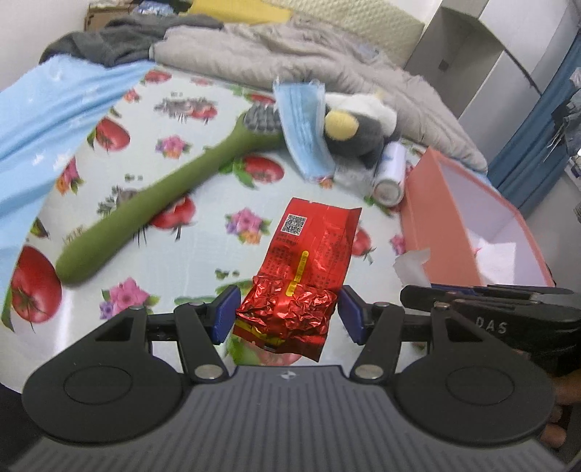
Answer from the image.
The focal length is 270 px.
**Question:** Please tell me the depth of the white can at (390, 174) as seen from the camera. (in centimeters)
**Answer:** It's roughly 45.5 centimeters from the lens.

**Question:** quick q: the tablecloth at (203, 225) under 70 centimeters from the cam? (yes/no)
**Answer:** Yes.

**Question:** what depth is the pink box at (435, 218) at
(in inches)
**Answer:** 14.0 inches.

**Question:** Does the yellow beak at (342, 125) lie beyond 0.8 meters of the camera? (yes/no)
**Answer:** No.

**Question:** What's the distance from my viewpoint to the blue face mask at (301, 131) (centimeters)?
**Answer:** Somewhere near 45.8 centimeters.

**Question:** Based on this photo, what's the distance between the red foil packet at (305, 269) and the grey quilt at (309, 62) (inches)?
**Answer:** About 25.6 inches, straight-line.

